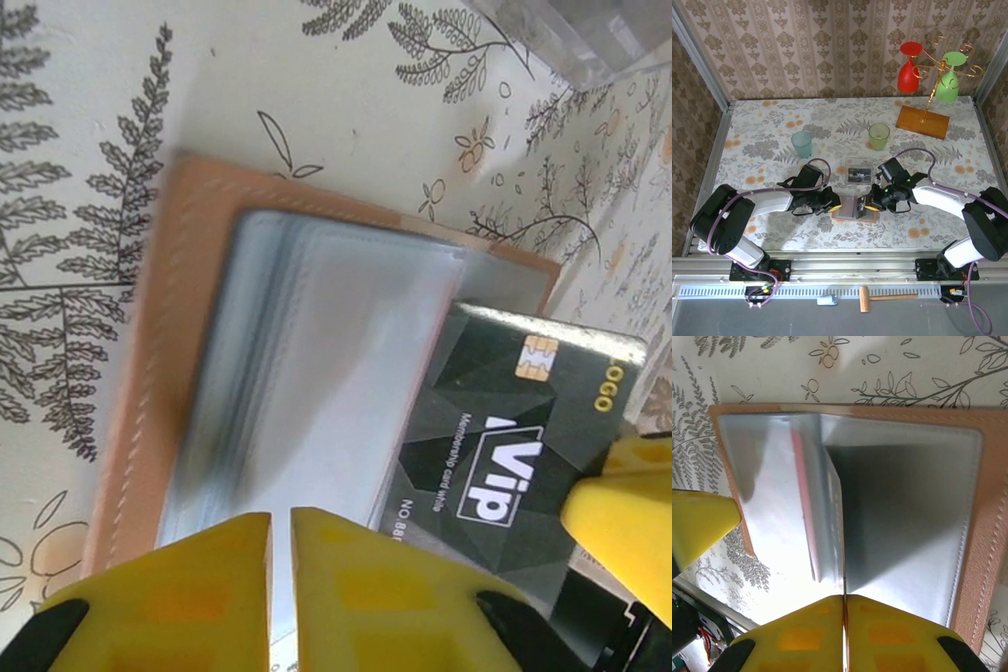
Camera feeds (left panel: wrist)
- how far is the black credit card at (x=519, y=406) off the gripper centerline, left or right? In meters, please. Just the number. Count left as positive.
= -0.058
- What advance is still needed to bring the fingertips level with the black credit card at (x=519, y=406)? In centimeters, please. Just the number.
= 4.2
